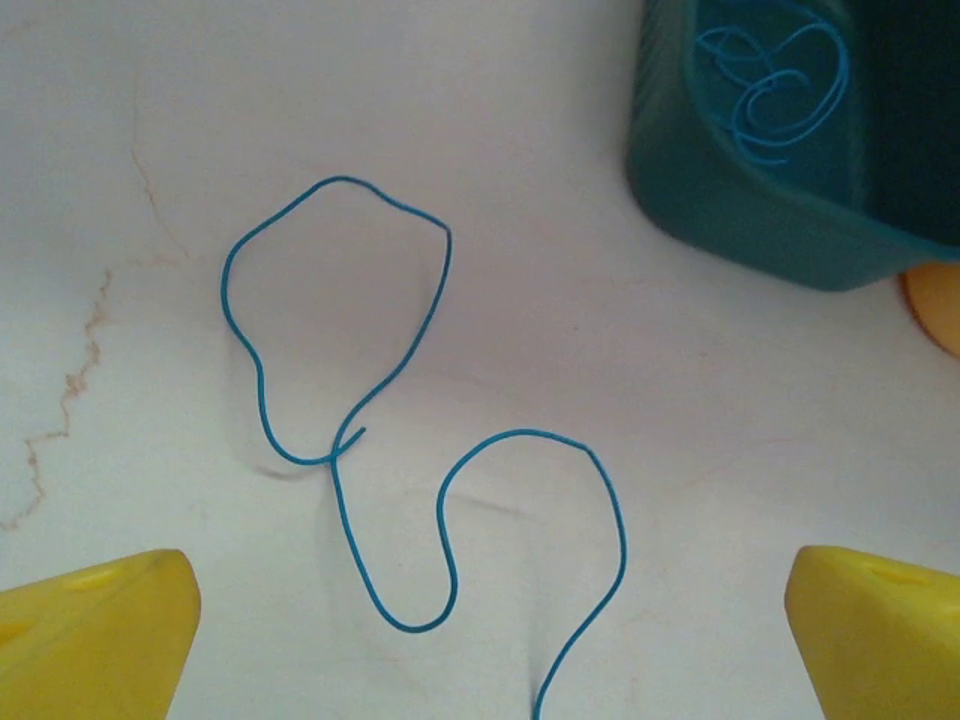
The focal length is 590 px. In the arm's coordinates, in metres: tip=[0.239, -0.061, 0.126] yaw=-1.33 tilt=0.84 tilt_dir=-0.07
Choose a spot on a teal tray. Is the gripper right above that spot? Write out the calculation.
Teal tray: pixel (771, 224)
Going straight down, the gripper lands at: (381, 572)
Error right in the picture ≈ 0.142 m
Error up in the picture ≈ 0.128 m
Picture right, in the arm's axes = (cos(yaw), sin(yaw)) = (cos(-1.33), sin(-1.33)) = (0.238, -0.971)
Picture up, in the arm's axes = (-sin(yaw), cos(yaw)) = (0.971, 0.238)
Move = error right · picture right + error up · picture up = 0.142 · (0.238, -0.971) + 0.128 · (0.971, 0.238) = (0.158, -0.107) m
New position = tip + move = (0.239, -0.061) + (0.158, -0.107) = (0.397, -0.168) m
Length of the move = √(0.158² + (-0.107)²) = 0.191 m
Lined up (within 0.02 m)? 0.191 ≥ 0.02, so no
